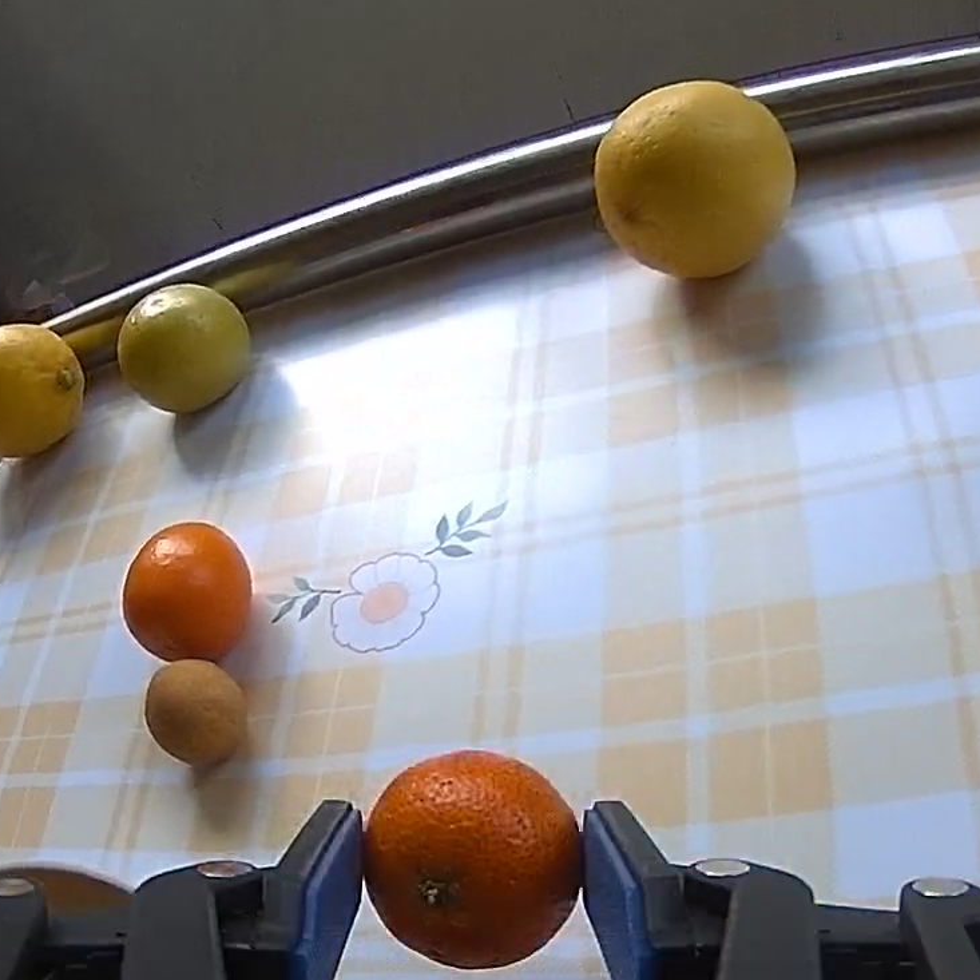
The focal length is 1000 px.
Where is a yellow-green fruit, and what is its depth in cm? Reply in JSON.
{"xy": [186, 340], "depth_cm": 32.5}
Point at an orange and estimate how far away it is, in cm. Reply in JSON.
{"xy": [475, 853], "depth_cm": 12.8}
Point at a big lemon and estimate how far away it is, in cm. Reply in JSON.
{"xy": [698, 171], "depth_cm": 23.9}
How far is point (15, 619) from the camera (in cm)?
32.8
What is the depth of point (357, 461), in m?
0.296
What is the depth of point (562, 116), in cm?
130.3
